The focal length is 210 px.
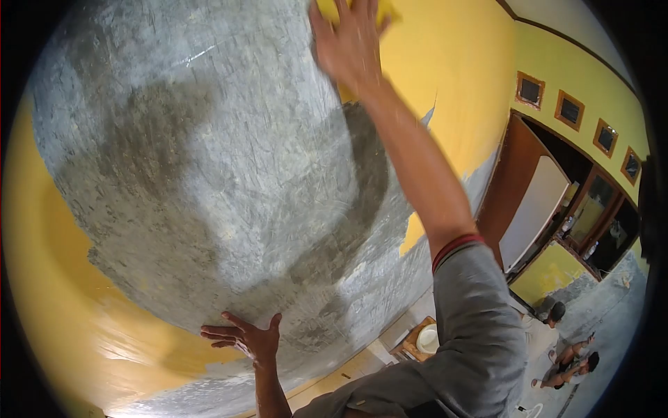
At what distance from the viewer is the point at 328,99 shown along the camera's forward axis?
0.258 m

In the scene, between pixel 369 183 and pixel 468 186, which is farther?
pixel 468 186

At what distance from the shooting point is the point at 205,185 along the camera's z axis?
0.215 m

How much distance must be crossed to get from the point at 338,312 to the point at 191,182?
652 mm

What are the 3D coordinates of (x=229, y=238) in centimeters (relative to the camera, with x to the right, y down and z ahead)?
(-13.9, 3.9, 27.2)

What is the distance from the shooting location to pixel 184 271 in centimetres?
24.4

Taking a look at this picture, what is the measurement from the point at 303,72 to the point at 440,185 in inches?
8.70

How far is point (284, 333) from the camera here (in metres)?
0.538

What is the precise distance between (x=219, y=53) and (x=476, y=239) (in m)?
0.378

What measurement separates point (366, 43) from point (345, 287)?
58.1 centimetres

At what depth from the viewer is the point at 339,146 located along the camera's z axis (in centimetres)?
31.4

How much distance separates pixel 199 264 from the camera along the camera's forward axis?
0.845ft

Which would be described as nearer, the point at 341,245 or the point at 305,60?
the point at 305,60

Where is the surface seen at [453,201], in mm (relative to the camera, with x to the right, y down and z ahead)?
(165, -11, 250)

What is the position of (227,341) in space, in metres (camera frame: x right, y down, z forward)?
(-0.226, 0.291, 0.365)

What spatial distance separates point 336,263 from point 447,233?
0.283 metres

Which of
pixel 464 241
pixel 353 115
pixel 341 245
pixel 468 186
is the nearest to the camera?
pixel 464 241

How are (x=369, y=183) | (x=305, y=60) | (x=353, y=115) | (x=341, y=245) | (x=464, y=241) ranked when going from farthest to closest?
(x=341, y=245), (x=369, y=183), (x=353, y=115), (x=464, y=241), (x=305, y=60)

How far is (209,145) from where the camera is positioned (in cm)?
19.6

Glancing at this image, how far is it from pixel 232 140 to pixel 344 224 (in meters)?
0.274

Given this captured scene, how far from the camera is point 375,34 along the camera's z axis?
204 millimetres

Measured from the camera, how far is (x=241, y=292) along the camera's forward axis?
0.338 metres

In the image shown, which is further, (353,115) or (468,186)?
(468,186)
